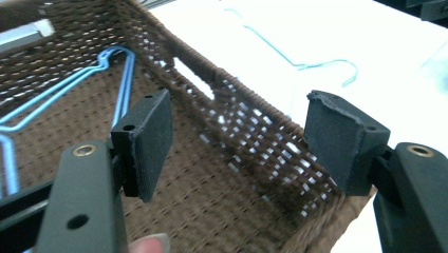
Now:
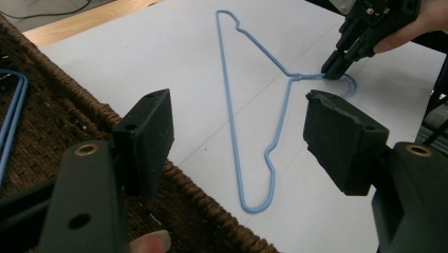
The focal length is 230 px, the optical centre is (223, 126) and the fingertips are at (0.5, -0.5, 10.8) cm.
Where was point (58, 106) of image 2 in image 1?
[168, 74]
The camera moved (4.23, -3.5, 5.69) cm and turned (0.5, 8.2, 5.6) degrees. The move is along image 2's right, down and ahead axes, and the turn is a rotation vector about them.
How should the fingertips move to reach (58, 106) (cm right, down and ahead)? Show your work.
In image 1: (168, 74)
Lens distortion: small
With the camera's turn undone = (168, 74) rotated by (-0.5, -8.2, -5.6) degrees = (127, 81)
Disparity in x = 127 - 58 = 69 px
Pixels from centre = 127 - 223 = -96 px
Depth = (focal length * move right - pixels from centre * move ahead) / disparity = (230 * 4.23 - (-96) * 5.69) / 69 = (972.9 - (-546.24)) / 69 = 1519.14 / 69 = 22.0 cm
Right of the camera: about -16.0 cm
Down from the camera: about -1.9 cm
Offset = (right, down, depth) - fingertips = (-16.0, -1.9, 22.0) - (0.5, -0.5, 10.8) = (-16.5, -1.4, 11.2) cm
If I closed now, would that point be between the fingertips? no
